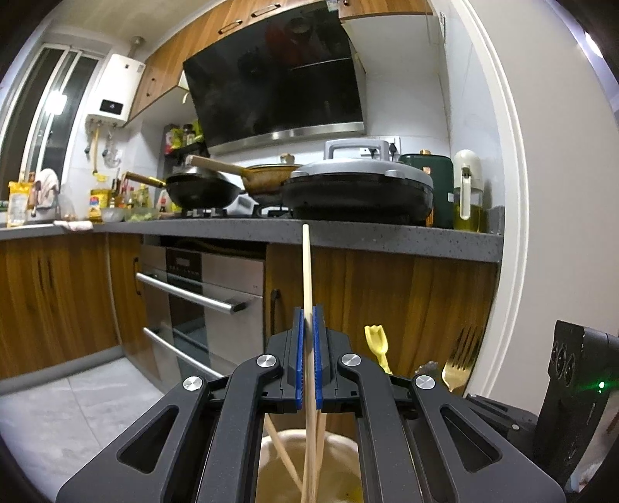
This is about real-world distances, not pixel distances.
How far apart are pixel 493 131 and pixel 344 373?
17.74 inches

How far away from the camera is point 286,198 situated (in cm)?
42.7

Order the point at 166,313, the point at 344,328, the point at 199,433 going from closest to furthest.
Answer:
the point at 199,433, the point at 344,328, the point at 166,313

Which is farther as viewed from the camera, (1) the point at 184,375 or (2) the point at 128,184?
(2) the point at 128,184

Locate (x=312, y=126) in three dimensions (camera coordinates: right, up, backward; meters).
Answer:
(0.012, 0.564, -0.934)

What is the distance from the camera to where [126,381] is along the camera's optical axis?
2.708ft

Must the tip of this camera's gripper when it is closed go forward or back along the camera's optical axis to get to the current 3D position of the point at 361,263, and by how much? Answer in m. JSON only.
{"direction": "forward", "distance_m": 0.276}

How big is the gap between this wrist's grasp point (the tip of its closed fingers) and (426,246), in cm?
27.4

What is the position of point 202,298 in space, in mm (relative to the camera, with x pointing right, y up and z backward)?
(-257, -102, -523)

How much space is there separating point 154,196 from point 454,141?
1813mm

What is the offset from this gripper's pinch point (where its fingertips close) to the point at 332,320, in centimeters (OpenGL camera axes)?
(4.3, -8.8, -31.0)

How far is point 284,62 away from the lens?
0.76m

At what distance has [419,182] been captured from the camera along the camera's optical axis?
377 millimetres

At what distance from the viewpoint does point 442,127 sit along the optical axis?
2.539ft

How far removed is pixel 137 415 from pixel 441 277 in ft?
3.91

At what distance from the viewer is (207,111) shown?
1031 millimetres

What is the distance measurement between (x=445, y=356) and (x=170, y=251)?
0.76m

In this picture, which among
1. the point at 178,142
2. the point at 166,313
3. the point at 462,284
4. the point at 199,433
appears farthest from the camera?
the point at 178,142

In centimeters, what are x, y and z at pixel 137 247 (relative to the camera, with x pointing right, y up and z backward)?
(-66.1, 3.2, -74.4)

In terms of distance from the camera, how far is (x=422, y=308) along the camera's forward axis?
366 millimetres

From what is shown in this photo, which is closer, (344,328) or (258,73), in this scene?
(344,328)

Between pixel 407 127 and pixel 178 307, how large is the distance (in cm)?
108.8

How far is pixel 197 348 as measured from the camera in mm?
632

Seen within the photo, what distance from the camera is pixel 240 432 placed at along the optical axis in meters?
0.05

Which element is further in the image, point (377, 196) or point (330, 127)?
point (330, 127)

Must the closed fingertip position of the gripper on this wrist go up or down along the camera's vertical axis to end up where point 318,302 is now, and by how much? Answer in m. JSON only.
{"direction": "down", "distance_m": 0.054}

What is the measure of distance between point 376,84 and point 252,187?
76.2 centimetres
